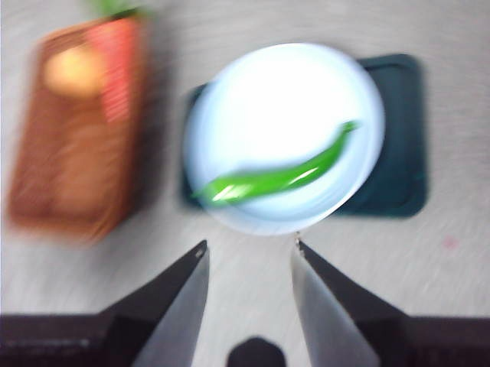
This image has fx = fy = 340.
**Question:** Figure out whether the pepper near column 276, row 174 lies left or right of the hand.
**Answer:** right

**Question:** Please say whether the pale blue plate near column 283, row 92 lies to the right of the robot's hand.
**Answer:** Yep

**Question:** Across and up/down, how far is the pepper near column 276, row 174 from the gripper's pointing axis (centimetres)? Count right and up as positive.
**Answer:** [2.5, -4.2]

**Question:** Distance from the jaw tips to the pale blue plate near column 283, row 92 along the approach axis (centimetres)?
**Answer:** 27.1

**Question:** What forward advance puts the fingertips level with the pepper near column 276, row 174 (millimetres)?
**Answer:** 200

